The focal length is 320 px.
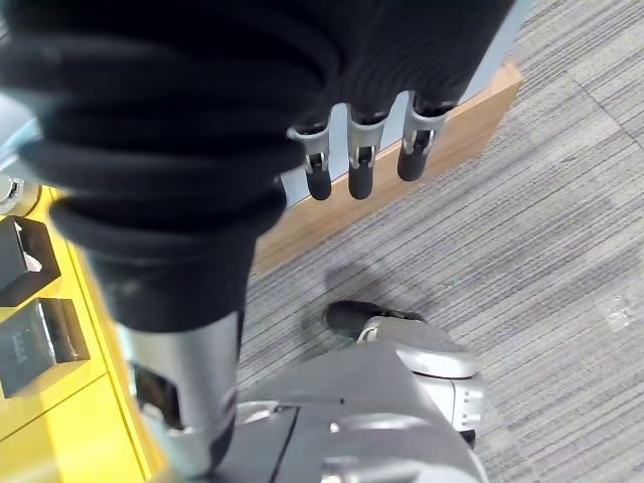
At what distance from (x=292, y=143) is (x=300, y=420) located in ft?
0.553

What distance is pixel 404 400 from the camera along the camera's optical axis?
211mm

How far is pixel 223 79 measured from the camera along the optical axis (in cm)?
6.2

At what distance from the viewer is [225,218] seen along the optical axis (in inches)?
2.78

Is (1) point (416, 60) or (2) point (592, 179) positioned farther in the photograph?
(2) point (592, 179)

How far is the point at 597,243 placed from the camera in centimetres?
62.1

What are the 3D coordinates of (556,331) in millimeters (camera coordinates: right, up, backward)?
(478, -144, -613)

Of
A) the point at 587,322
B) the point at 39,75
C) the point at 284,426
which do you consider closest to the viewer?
the point at 39,75

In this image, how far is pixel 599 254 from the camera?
0.619 metres

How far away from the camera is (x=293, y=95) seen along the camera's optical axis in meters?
0.070

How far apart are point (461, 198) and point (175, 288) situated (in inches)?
28.07

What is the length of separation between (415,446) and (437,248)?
0.560 metres

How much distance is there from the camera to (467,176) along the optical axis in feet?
2.247

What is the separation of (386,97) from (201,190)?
0.065 m

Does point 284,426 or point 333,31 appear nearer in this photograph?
point 333,31

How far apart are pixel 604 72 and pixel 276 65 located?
94.3 centimetres

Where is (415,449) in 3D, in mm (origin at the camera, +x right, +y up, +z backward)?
(55, -97, -162)

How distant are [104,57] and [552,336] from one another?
0.776m

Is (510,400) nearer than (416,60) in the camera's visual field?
No

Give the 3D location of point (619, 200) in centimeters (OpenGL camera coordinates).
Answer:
(62.0, 11.0, -63.2)

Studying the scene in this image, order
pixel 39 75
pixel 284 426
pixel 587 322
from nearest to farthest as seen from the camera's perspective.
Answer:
1. pixel 39 75
2. pixel 284 426
3. pixel 587 322

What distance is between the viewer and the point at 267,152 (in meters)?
0.071

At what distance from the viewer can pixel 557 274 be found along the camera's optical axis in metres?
0.625
